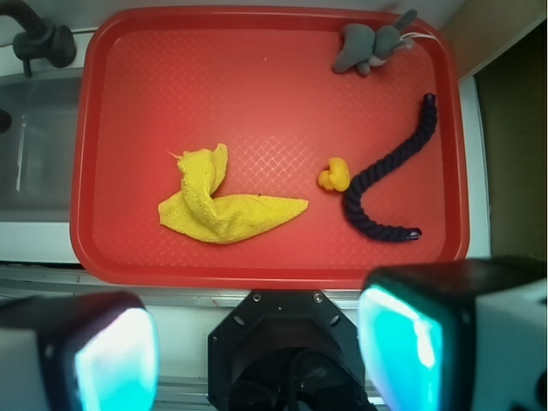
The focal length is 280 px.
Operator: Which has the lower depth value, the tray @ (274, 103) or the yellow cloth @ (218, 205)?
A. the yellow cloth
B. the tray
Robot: A. the yellow cloth
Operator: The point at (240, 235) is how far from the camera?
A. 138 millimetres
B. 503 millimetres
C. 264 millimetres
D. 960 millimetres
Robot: C. 264 millimetres
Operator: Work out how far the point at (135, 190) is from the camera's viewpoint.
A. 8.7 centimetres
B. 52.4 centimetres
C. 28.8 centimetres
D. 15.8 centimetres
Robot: C. 28.8 centimetres
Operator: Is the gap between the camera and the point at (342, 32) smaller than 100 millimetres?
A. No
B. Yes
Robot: A. No
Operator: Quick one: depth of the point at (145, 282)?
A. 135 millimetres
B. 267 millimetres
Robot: B. 267 millimetres
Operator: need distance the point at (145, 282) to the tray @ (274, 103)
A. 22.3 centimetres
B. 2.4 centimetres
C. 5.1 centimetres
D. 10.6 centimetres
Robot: A. 22.3 centimetres
